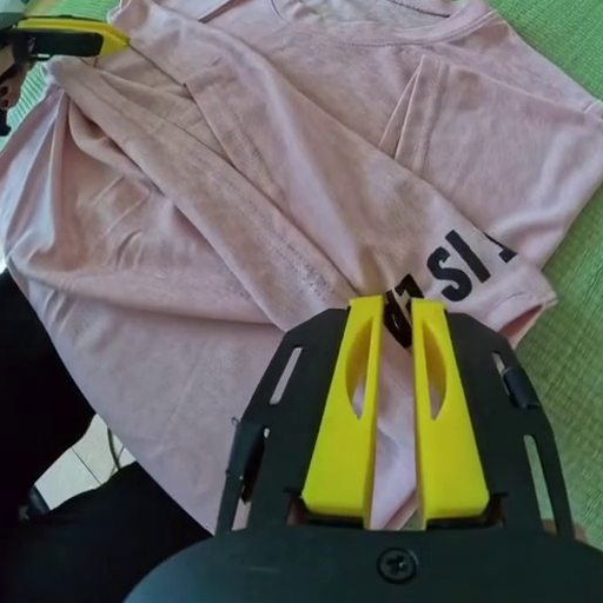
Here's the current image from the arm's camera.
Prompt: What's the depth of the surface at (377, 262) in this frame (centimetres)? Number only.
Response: 26.9

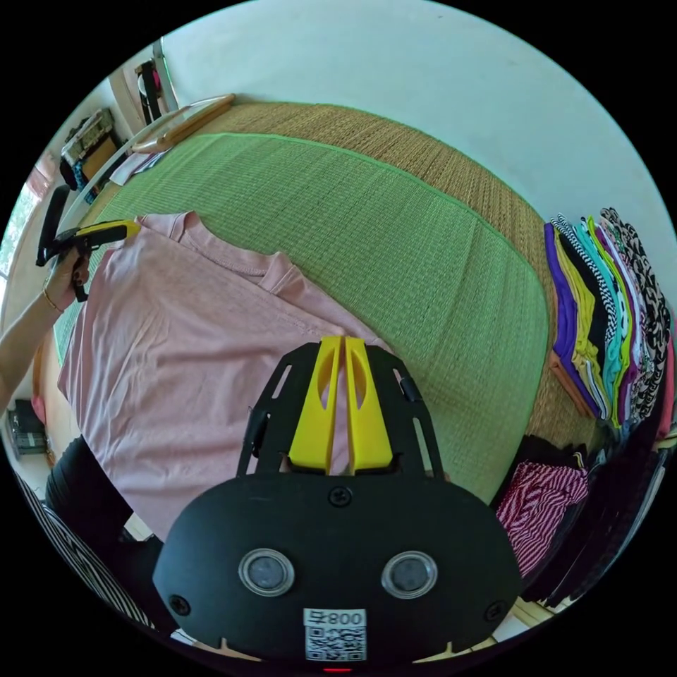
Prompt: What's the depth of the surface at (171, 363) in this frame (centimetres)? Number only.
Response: 26.7

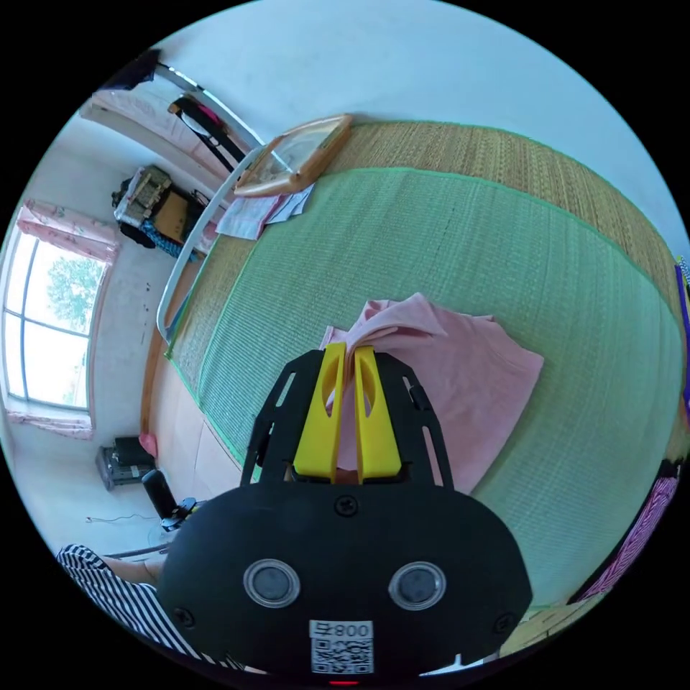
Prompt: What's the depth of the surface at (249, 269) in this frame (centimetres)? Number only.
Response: 62.6

